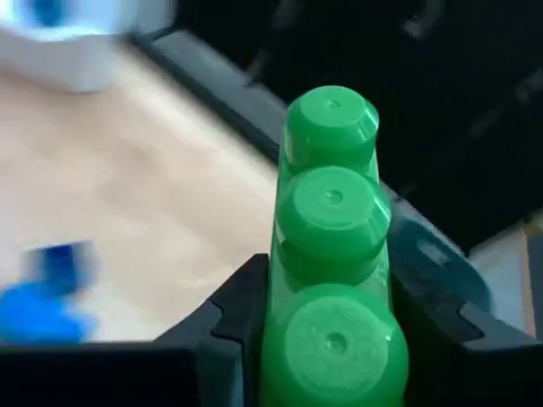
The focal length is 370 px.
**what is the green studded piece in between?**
the dark gripper jaws

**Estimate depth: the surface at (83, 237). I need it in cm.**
32.6 cm.

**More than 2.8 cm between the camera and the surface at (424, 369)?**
Yes.

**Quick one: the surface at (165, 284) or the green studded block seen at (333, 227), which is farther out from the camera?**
The surface at (165, 284).

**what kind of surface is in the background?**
it's a pale, light wood-toned or beige tabletop, blurred out of focus.

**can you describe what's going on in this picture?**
a green block with round studs is held up close between the dark jaws of a gripper. behind it, out of focus, there's a pale tabletop with some blue items on the left and a white object at the top left. the upper right is mostly dark.

